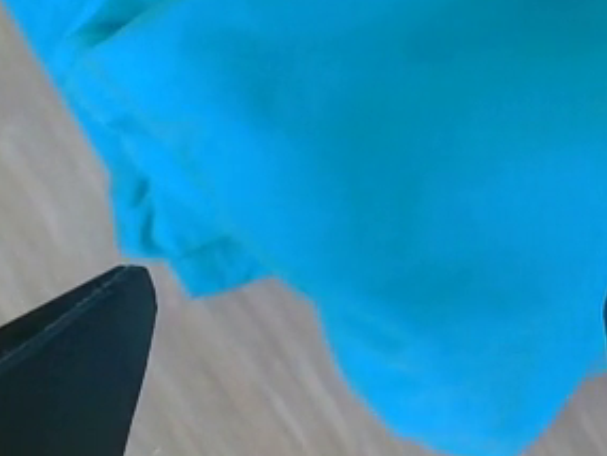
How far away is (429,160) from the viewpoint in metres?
0.224

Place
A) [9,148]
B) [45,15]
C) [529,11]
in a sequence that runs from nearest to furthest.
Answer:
[529,11], [45,15], [9,148]

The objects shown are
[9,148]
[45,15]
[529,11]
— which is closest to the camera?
[529,11]

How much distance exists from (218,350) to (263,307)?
0.024 metres

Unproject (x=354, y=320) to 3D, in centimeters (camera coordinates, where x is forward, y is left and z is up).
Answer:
(24.4, -1.5, -2.7)

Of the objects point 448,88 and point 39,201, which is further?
point 39,201

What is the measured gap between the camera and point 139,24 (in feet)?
0.707

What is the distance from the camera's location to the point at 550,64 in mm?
217

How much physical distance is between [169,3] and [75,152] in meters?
0.098

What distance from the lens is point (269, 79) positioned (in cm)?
21.7

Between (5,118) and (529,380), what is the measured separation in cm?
19.7

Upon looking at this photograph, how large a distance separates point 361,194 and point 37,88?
0.131 meters

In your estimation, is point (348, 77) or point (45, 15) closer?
point (348, 77)

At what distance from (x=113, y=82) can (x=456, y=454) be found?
0.531 feet

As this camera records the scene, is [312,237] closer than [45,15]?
Yes

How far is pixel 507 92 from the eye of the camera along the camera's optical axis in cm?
22.0

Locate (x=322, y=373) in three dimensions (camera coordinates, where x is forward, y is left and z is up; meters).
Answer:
(0.308, -0.008, -0.053)

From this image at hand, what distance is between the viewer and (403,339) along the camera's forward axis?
246mm

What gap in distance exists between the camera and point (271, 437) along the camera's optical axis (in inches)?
12.59

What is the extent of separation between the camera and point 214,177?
0.228 metres

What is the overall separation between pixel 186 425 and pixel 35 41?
0.488 ft

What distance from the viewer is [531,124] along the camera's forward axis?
222 millimetres

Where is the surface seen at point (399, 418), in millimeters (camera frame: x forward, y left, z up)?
(268, -31, -61)
